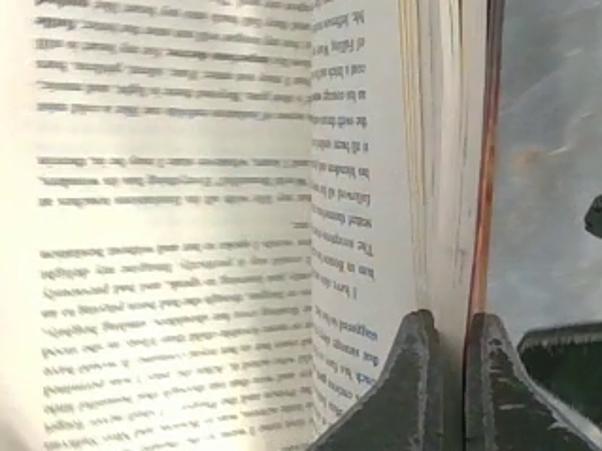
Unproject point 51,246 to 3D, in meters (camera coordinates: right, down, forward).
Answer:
(-0.061, 0.005, 0.222)

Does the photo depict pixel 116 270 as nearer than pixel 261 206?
Yes

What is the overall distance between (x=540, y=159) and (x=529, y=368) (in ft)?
0.473

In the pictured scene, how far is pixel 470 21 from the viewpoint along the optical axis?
0.437ft

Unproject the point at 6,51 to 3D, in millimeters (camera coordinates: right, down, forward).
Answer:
(-68, -41, 210)

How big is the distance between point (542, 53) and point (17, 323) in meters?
0.215

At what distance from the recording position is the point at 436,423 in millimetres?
94

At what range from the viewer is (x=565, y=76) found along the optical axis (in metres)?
0.331

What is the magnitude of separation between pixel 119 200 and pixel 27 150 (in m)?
0.026

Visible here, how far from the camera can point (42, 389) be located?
0.226 metres

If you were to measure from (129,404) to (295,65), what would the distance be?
11.0 centimetres

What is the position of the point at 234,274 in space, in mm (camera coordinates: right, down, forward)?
(-18, 15, 252)

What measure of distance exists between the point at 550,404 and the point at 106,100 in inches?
6.35

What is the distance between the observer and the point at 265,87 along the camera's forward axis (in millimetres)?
251

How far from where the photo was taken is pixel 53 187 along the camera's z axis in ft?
0.724

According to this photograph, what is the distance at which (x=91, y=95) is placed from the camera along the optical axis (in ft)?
0.731

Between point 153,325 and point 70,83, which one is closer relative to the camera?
point 70,83

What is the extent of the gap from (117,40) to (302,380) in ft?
0.389

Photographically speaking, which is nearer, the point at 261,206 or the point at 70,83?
the point at 70,83

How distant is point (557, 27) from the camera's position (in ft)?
1.064

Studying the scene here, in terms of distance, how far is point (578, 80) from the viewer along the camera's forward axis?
33.7cm
